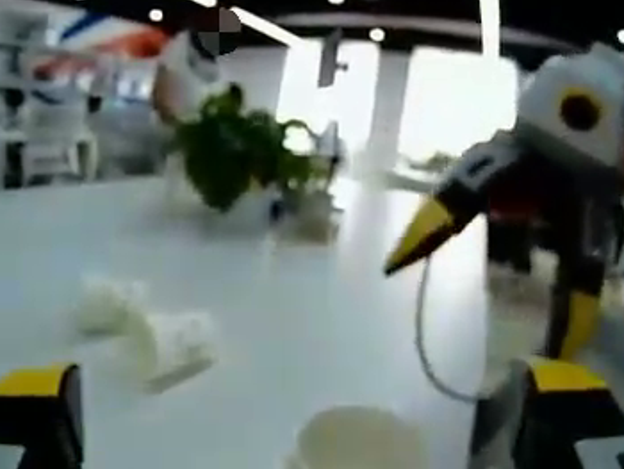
**What's the distance to the surface at [439, 98] from the camera position (m)? Tell me briefly.**
I'd say 5.00 metres.

**is the surface at [49, 154] more distant from the lens than the surface at [550, 147]
Return a boolean.**
true

**How far off is the surface at [457, 113] from whoever took this picture (m)? Tell me briefly.**
Roughly 4.94 metres.

**What is the distance between the surface at [59, 91] and the surface at [457, 113], measured point to point (m)? Tell me briefly.**
That's roughly 5.46 metres.

**Say how far the surface at [221, 168] is from the surface at [49, 154]. Give it in m. Tell me briefly.**
Looks like 2.36 metres.

**When you look at this photo, can you tell me which of the two, the surface at [59, 91] or the surface at [273, 125], is positioned farther away from the camera that took it? Tell me briefly.**
That's the surface at [59, 91].

**Checking: how far is the surface at [221, 168] from my camera right now (m)? Tell me briefly.**
0.79 metres, roughly.

